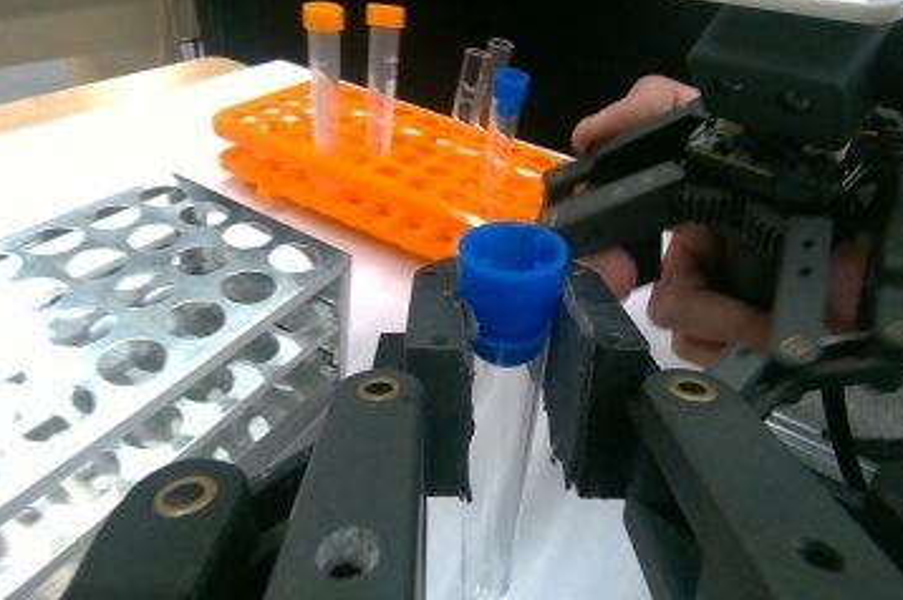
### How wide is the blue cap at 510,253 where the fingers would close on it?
Around 1.7 centimeters across.

